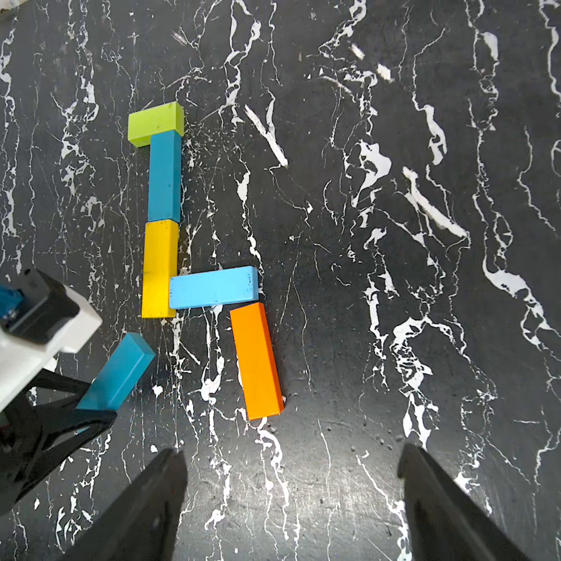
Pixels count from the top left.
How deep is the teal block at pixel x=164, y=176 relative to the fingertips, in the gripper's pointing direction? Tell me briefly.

267 mm.

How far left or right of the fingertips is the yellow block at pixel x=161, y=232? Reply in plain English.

135 mm to the left to line up with the yellow block at pixel x=161, y=232.

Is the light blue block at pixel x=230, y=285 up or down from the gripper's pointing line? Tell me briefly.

Move the gripper down.

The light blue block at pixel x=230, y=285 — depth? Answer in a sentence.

The light blue block at pixel x=230, y=285 sits about 284 mm away.

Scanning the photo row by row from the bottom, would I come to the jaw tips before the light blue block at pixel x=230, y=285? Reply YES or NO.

YES.

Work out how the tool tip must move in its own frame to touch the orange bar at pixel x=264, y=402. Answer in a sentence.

You'd move 27 mm to the left, 112 mm down and 131 mm forward.

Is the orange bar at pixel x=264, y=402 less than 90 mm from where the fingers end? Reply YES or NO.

NO.

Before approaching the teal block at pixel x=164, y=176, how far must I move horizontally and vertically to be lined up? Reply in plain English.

135 mm to the left and 36 mm up in the gripper's own frame.

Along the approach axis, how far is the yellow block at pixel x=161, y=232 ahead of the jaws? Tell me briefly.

That'd be 238 mm.

